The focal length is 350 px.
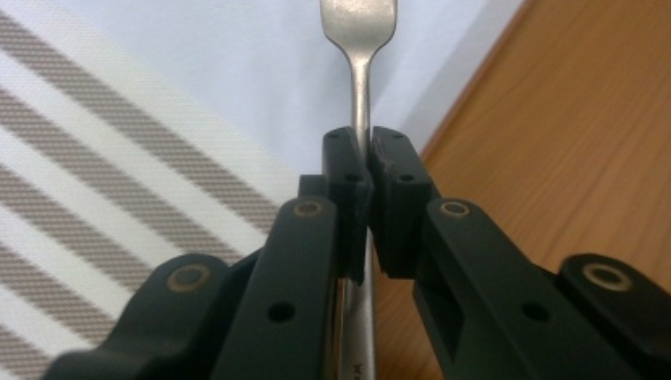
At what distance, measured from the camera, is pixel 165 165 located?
0.437 ft

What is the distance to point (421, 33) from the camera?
0.142 meters

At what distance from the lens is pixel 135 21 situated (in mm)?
136

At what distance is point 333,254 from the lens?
0.216 ft

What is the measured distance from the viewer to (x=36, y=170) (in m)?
0.131

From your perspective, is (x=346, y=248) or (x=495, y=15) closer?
(x=346, y=248)

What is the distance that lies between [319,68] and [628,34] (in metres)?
0.127

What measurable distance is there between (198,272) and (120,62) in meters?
0.111

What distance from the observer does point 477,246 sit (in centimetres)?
6.6

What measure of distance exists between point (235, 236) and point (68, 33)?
0.101m

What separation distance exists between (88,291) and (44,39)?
97 millimetres

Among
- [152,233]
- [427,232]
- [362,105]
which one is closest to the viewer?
[427,232]

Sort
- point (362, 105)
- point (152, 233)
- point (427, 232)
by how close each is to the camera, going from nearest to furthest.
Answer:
1. point (427, 232)
2. point (362, 105)
3. point (152, 233)

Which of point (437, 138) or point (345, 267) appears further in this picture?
point (437, 138)

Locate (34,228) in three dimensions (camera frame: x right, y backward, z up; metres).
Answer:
(-0.111, -0.129, -0.014)

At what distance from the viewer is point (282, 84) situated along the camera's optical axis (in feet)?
0.452

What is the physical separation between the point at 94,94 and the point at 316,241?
119 mm

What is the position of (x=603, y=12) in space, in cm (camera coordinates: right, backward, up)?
(11.0, -14.2, 7.3)

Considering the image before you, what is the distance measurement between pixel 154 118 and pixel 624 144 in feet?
0.611

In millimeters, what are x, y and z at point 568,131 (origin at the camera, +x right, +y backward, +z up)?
(93, -139, 23)

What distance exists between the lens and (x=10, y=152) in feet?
0.428

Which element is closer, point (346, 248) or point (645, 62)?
point (346, 248)

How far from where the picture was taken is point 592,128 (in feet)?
0.457
